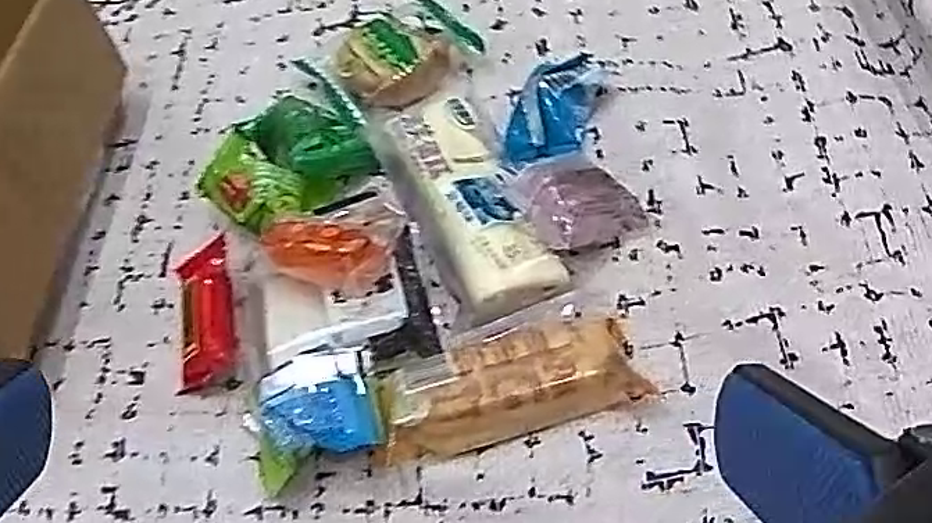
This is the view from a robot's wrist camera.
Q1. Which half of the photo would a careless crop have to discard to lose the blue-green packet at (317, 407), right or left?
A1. left

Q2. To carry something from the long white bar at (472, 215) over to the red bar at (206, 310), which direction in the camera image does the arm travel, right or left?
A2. left

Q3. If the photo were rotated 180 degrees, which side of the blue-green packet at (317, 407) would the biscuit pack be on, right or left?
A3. left

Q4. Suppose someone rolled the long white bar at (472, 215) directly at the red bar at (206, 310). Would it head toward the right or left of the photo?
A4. left

